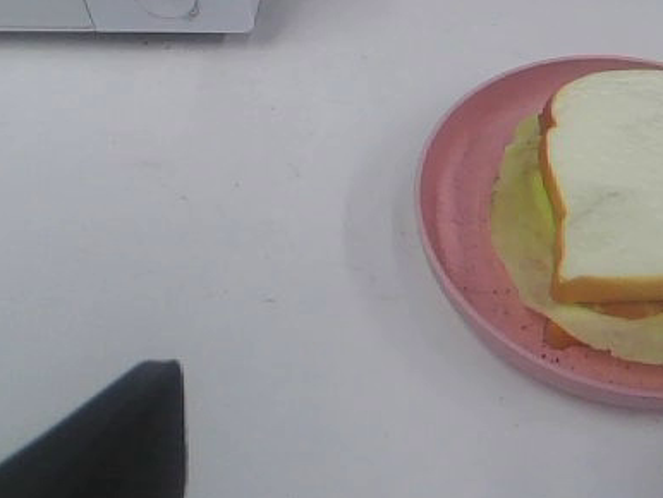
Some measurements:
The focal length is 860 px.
Operator: Are the parallel jaws to the left of the round pink plate at column 464, row 150?
a: No b: Yes
Robot: b
Operator: Which way must the round pink plate at column 464, row 150 move to reach the sandwich at column 639, row 230, left or right?
a: right b: left
Robot: a
Operator: gripper goes 54 cm forward, fingertips short of the round pink plate at column 464, row 150?
a: Yes b: No
Robot: b
Operator: Will moving the gripper forward by 41 cm undershoot the sandwich at column 639, row 230 at the fingertips?
a: Yes b: No
Robot: b
Operator: If you start at the round pink plate at column 464, row 150 and move toward the sandwich at column 639, row 230 in the picture, do you go down or up?
a: down b: up
Robot: a
